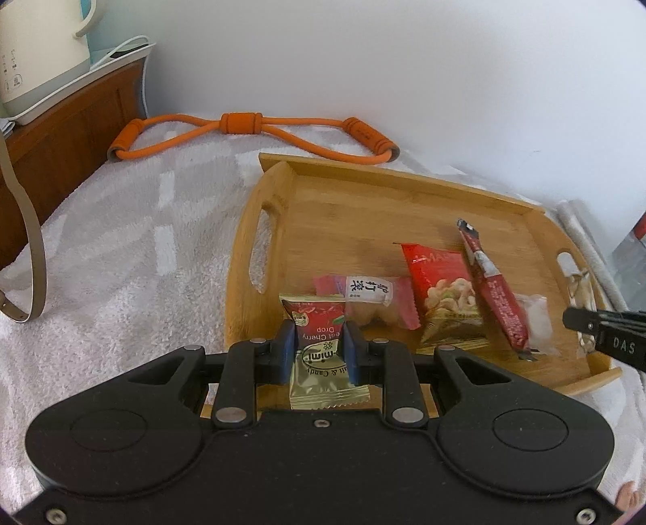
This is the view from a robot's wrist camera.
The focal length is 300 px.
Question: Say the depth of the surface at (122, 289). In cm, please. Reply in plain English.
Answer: Estimated at 20.5 cm.

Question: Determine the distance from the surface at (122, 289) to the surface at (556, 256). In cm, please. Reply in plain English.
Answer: ~45.0 cm

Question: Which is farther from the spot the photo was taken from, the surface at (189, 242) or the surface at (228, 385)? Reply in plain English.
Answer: The surface at (189, 242) is further.

